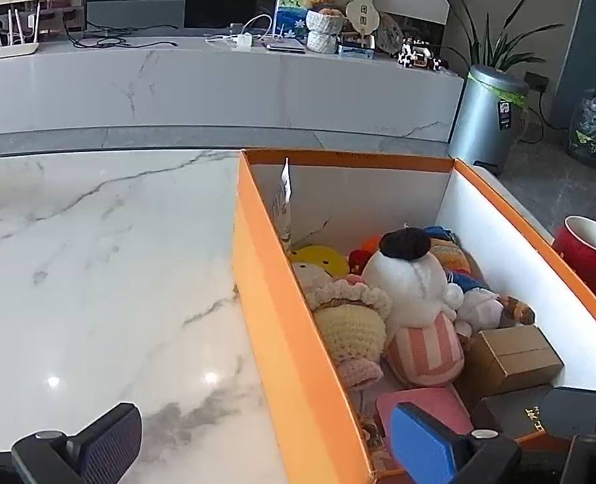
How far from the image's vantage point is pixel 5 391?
11.42 inches

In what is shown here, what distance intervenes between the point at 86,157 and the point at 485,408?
0.55 meters

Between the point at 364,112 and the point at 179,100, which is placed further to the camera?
the point at 364,112

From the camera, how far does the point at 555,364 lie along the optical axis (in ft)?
1.03

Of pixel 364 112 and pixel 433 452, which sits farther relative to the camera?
pixel 364 112

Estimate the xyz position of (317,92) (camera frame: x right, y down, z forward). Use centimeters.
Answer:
(7.7, -56.9, 180.6)

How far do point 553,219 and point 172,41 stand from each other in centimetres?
154.3

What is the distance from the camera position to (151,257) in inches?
17.39

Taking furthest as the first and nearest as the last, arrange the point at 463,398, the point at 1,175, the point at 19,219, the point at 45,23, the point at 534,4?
1. the point at 534,4
2. the point at 45,23
3. the point at 1,175
4. the point at 19,219
5. the point at 463,398

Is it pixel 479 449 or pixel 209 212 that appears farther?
pixel 209 212

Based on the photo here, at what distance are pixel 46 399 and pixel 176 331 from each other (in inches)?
4.53

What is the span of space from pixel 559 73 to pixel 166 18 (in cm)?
192.3

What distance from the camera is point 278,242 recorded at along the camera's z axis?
28.0 centimetres

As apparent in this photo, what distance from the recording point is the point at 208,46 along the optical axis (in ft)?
5.53

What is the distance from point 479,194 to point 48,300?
0.39 metres

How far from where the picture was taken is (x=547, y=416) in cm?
15.3

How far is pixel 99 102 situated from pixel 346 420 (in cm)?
172.6

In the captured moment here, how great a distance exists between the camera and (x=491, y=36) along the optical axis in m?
1.95

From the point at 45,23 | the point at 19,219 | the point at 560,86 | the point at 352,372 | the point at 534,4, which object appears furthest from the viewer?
the point at 560,86

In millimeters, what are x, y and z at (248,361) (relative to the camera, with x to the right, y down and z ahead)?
(-36, 88, 355)

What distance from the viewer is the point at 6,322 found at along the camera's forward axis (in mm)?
344

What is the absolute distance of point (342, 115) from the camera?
1876mm

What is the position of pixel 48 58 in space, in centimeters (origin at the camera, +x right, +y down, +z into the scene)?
(-86.6, -67.7, 149.5)
